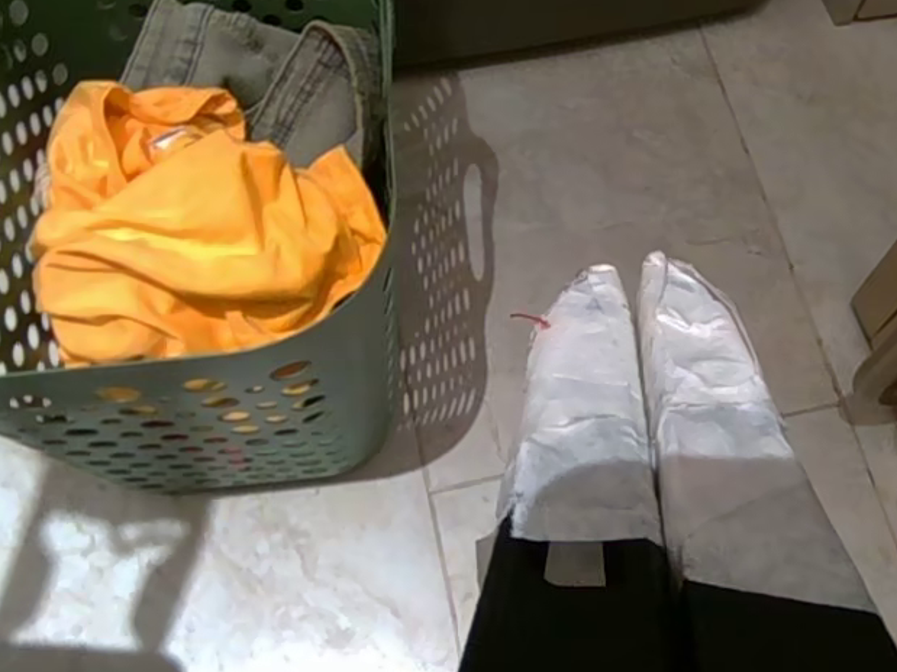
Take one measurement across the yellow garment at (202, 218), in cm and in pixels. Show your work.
True span ≈ 20.2 cm
Endpoints: (36, 224), (377, 212)
Apparent span = √((377 − 36)² + (224 − 212)²) = 341 px
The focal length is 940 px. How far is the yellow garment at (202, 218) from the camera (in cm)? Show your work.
Distance = focal length × true span ÷ apparent span = 940 × 20.2 ÷ 341 = 55.7 cm
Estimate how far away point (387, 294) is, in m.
0.483
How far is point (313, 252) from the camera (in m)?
0.578
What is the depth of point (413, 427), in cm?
70.7
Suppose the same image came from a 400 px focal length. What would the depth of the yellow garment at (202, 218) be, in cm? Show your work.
Distance = focal length × true span ÷ apparent span = 400 × 20.2 ÷ 341 = 23.7 cm
